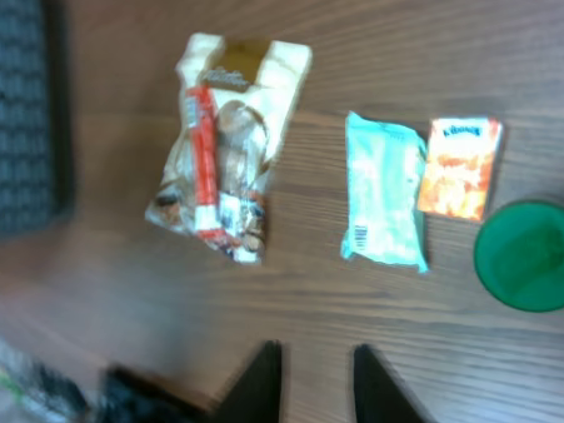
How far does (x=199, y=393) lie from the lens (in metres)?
0.523

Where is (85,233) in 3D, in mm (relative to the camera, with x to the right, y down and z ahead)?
(-291, 33, 635)

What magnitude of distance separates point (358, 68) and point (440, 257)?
183 mm

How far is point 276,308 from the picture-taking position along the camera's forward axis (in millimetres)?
439

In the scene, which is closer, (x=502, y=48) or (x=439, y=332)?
(x=502, y=48)

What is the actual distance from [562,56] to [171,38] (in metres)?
0.409

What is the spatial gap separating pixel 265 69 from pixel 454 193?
0.717ft

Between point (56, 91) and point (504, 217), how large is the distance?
612 mm

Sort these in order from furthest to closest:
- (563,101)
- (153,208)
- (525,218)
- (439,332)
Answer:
1. (153,208)
2. (439,332)
3. (563,101)
4. (525,218)

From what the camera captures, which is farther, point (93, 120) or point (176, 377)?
point (93, 120)

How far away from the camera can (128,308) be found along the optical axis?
59.2 centimetres

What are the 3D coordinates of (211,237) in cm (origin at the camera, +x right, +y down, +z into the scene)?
(-7.3, 2.7, 44.1)

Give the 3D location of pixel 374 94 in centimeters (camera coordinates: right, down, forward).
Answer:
(8.3, -10.4, 35.5)

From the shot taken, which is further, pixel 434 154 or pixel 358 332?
pixel 358 332

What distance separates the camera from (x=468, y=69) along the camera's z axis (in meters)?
0.308

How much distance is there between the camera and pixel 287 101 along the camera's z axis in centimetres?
39.8

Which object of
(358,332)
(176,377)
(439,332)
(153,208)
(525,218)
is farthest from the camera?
(176,377)

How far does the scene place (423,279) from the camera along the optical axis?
343 millimetres

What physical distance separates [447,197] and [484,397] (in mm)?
173

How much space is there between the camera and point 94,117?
0.596m

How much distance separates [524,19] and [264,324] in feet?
1.224

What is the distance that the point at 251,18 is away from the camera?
1.393 ft

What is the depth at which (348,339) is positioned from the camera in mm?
392
